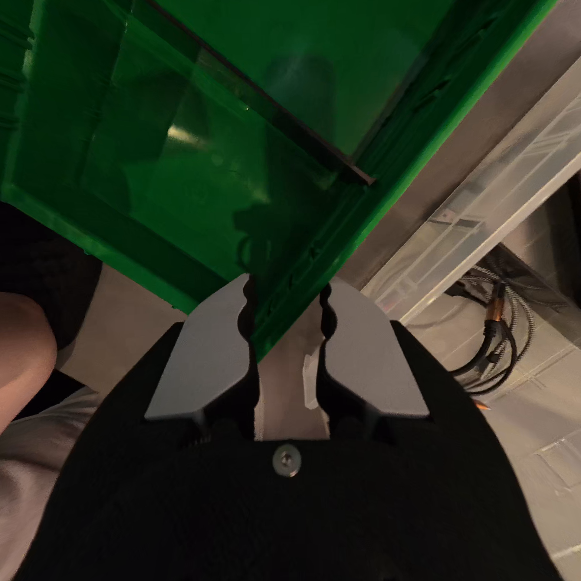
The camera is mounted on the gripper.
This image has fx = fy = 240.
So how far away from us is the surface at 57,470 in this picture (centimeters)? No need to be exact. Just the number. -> 30
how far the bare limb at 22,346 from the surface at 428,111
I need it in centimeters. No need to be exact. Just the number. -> 34
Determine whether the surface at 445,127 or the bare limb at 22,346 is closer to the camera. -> surface at 445,127
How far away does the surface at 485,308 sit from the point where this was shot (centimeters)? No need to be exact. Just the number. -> 22
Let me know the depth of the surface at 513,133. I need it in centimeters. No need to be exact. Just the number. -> 16
